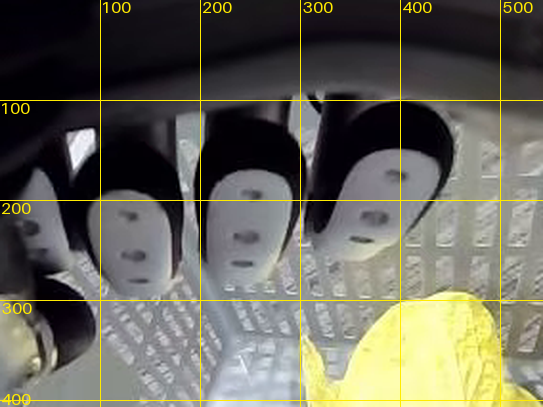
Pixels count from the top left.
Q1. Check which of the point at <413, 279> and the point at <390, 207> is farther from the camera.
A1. the point at <413, 279>

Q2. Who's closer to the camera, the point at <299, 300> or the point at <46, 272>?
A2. the point at <46, 272>

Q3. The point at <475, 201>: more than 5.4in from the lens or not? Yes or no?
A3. yes

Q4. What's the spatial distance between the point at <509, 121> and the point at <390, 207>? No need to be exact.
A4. 1in

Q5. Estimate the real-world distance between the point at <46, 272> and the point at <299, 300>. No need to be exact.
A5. 11in

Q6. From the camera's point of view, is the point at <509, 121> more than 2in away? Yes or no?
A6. yes

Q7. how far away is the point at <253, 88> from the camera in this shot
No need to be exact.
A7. 3in

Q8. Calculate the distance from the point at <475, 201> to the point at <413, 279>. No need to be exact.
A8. 2in

